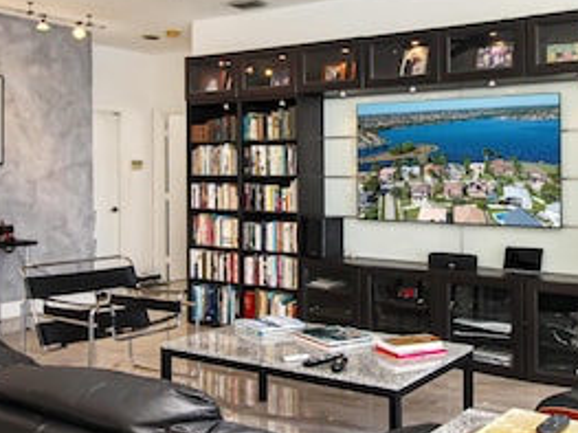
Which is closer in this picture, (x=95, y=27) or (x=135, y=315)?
(x=135, y=315)

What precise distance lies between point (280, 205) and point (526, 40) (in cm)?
238

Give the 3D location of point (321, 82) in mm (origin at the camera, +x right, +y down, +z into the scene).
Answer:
(267, -1038, 5546)

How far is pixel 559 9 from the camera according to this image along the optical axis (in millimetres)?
4659

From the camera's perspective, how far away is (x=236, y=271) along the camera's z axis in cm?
620

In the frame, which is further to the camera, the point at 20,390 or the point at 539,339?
the point at 539,339

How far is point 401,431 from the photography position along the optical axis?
212 cm

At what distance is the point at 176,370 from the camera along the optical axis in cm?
506

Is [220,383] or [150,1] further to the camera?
[150,1]

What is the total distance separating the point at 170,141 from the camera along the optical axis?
8.38m

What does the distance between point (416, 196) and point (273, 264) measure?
136 centimetres

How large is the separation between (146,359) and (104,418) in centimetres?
383

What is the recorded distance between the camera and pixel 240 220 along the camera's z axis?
6112mm

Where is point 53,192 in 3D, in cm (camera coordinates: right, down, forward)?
(-224, -24, 712)

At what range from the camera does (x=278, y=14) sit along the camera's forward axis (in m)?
6.07

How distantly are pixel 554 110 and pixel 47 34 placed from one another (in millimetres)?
4793

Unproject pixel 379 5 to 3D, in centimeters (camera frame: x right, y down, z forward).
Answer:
(70, -163, 549)

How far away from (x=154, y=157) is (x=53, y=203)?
1.54 metres

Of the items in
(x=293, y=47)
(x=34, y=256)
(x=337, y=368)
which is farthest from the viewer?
(x=34, y=256)

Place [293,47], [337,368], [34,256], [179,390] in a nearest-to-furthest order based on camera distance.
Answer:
1. [179,390]
2. [337,368]
3. [293,47]
4. [34,256]

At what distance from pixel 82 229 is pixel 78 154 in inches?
29.2

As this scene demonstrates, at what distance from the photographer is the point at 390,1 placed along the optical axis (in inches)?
214

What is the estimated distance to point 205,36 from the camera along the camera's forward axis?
21.4 feet
